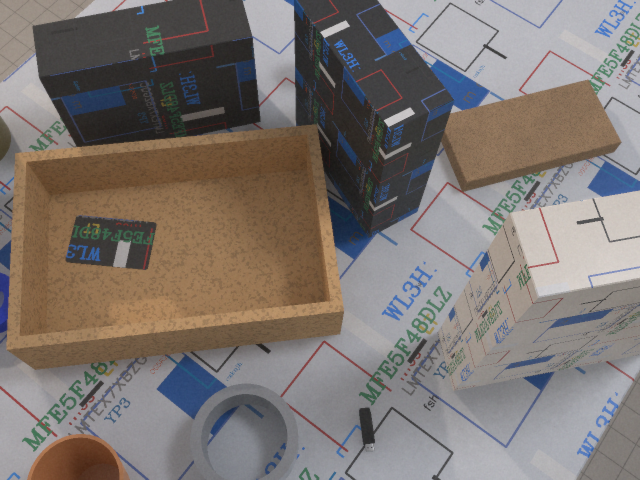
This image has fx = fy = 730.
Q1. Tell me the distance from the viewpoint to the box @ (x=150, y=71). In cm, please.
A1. roughly 69.9 cm

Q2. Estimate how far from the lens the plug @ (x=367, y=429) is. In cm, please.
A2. roughly 68.7 cm

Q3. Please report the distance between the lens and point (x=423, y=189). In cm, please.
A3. roughly 73.5 cm

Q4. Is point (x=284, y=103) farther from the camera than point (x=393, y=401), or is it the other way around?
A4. point (x=284, y=103)

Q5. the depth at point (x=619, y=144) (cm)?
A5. roughly 80.5 cm

